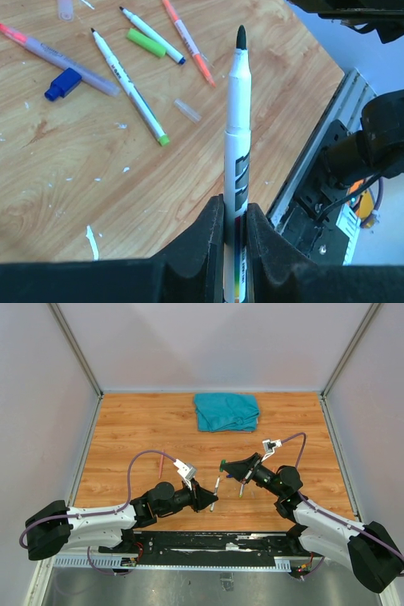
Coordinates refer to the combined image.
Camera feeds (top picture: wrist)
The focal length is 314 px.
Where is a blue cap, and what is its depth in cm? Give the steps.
Position in the image: (63, 84)
Edges: (48, 100), (76, 72)
Span in pixels = √((76 - 48)² + (100 - 72)²) = 40 px
Actual span ≈ 3.4 cm
Depth = focal length × actual span / span in pixels = 314 × 3.4 / 40 = 26.7 cm
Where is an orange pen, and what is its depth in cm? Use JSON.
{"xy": [186, 38], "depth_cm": 37.2}
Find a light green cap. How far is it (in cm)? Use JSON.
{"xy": [146, 42], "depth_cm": 33.1}
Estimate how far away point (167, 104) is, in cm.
32.6
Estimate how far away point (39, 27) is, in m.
0.276
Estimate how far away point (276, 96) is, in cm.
44.9
